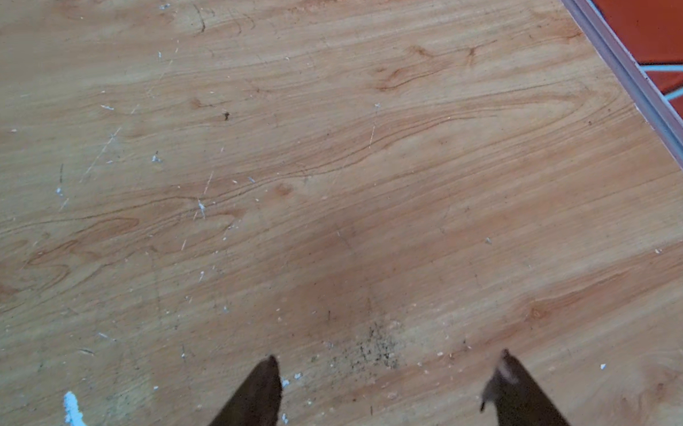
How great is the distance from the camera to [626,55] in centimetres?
32.7

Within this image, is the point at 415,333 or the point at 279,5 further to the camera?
the point at 279,5

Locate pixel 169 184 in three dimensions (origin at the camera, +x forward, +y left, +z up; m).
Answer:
(0.241, 0.099, 0.018)

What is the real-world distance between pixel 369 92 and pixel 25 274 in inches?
8.37

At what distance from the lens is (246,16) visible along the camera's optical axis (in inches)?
11.14

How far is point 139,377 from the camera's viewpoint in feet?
0.687

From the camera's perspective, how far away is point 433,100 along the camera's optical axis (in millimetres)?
258

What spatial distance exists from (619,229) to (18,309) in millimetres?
334

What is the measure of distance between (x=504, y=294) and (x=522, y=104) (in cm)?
12.8

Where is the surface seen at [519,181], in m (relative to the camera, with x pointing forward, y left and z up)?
(0.238, -0.116, 0.020)

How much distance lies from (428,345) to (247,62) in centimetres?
20.7

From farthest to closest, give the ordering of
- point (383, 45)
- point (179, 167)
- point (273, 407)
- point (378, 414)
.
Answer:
point (383, 45) > point (179, 167) > point (378, 414) > point (273, 407)

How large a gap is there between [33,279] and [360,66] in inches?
8.56

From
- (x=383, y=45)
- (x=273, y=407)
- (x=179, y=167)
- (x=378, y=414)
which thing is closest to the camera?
(x=273, y=407)

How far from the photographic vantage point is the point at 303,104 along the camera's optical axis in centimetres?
25.8

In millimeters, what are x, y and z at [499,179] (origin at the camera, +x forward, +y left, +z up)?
(239, -103, 20)

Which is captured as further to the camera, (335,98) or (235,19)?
(235,19)

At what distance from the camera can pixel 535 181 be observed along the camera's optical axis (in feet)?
0.781

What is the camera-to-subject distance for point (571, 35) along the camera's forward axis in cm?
27.8

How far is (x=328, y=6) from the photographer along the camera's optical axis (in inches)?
11.28

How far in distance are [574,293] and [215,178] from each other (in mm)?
220

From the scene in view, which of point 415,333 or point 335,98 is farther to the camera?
point 335,98

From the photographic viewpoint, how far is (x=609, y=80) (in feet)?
0.863
